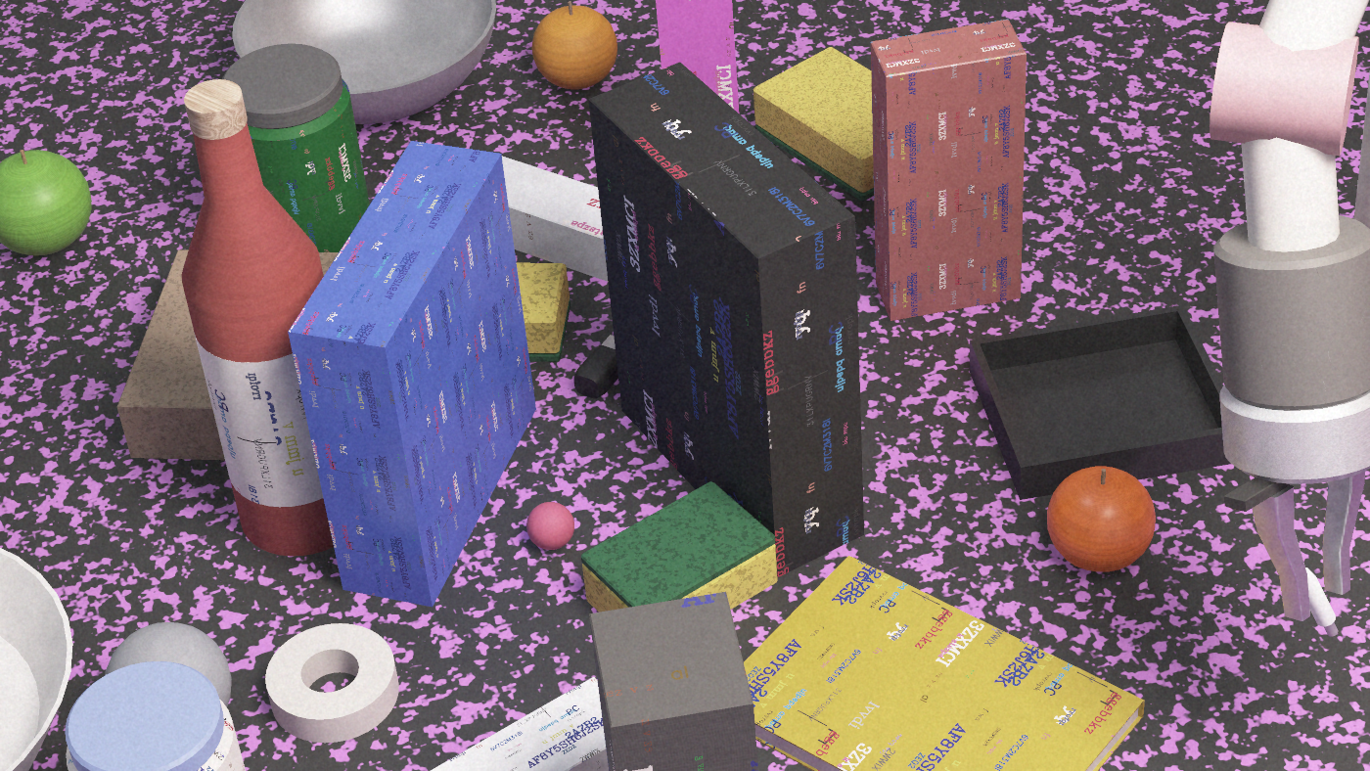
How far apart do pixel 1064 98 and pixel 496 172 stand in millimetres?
507

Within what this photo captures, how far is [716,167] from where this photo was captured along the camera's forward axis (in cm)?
143.4

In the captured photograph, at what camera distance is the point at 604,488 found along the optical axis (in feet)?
5.231

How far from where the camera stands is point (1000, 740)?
4.631 feet

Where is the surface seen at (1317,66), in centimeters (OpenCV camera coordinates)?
(27.6, -13.9, 117.1)

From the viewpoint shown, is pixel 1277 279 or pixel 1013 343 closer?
pixel 1277 279

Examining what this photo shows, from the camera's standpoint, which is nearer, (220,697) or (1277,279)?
(1277,279)

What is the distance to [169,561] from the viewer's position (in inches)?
61.90

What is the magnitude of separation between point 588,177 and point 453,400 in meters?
0.355

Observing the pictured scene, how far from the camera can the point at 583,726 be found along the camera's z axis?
4.615 ft

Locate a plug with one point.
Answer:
(598, 371)

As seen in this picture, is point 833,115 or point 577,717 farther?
point 833,115

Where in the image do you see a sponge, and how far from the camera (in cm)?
(822, 118), 179.5 cm

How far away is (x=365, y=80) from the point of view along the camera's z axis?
6.302 ft

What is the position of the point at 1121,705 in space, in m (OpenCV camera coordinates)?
(0.231, 0.170, 1.424)

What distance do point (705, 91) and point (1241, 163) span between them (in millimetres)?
470

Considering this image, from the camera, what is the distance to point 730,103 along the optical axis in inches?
67.52

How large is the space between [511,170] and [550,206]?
50 millimetres

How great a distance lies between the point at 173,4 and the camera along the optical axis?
202.0cm
